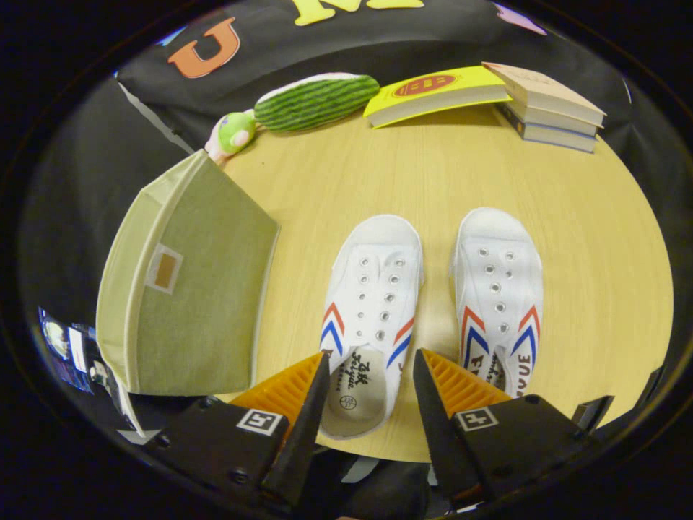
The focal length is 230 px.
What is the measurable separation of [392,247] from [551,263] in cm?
17.9

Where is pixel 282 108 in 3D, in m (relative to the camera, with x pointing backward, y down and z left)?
(-0.373, -0.363, 0.145)

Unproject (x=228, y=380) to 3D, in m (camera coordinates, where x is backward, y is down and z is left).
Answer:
(-0.212, 0.161, 0.145)

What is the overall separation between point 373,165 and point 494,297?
282mm

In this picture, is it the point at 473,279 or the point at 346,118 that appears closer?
the point at 473,279

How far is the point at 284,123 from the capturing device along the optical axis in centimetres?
41.9

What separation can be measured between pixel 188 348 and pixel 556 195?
0.491m

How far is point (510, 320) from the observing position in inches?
5.62

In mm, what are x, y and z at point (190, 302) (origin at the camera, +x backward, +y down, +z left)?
(-187, 47, 156)

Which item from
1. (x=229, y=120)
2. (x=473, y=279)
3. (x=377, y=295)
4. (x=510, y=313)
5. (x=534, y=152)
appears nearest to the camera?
(x=510, y=313)

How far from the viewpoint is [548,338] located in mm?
144

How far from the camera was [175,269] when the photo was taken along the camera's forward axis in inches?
6.80

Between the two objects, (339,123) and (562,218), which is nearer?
(562,218)

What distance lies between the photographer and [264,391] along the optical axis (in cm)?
9.3

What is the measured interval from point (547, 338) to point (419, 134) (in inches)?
15.97

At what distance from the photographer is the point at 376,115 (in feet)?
1.169

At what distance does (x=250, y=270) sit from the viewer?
0.279 m

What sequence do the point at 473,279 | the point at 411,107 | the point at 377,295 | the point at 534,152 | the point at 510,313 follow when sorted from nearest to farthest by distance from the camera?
1. the point at 510,313
2. the point at 473,279
3. the point at 377,295
4. the point at 534,152
5. the point at 411,107

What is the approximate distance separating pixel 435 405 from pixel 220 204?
27.7 cm

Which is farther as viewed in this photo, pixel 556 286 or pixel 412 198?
pixel 412 198

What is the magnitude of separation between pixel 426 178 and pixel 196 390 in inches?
16.15

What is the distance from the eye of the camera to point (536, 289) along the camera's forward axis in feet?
0.474

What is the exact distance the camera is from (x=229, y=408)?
0.067 meters
